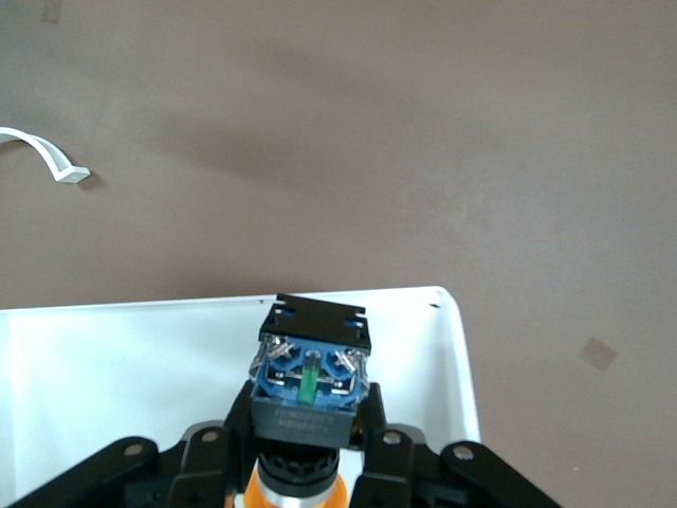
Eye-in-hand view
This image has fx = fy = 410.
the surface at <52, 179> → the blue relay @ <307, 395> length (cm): 48.4
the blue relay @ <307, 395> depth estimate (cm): 12.9
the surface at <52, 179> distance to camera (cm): 46.6
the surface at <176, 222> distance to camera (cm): 44.9
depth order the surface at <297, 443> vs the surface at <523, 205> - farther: surface at <523, 205>
